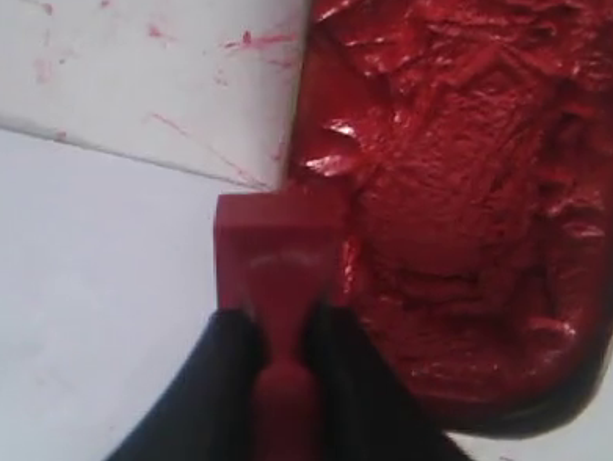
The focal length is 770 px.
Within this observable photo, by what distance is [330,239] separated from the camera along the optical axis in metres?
0.118

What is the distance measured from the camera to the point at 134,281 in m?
0.220

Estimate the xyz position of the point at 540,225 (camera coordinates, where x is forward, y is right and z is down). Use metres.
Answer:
(0.188, 0.055, -0.002)

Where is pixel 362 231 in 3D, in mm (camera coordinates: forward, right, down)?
(196, 14, 0)

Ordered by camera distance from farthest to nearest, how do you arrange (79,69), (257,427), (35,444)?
(35,444) > (79,69) > (257,427)

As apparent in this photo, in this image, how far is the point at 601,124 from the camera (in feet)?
0.575

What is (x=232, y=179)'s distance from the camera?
8.04 inches

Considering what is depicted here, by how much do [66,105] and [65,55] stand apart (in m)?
0.013

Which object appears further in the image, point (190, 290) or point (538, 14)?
point (190, 290)

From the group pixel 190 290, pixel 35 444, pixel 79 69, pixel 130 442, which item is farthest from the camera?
pixel 35 444

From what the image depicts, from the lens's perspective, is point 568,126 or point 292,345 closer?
point 292,345

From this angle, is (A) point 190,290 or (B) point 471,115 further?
(A) point 190,290

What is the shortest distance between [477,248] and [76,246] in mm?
110

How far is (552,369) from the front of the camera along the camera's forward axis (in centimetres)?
19.4

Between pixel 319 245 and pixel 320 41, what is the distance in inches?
2.72

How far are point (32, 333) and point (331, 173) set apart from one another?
10.8cm

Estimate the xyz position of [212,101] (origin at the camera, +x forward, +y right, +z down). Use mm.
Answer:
(196, -24, -33)

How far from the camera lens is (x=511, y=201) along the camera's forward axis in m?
0.188

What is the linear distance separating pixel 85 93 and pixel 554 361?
0.135 metres

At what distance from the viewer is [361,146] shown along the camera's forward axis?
183 mm

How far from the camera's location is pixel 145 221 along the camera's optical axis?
0.212m

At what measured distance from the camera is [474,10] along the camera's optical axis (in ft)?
0.555

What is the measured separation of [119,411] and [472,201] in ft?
0.410
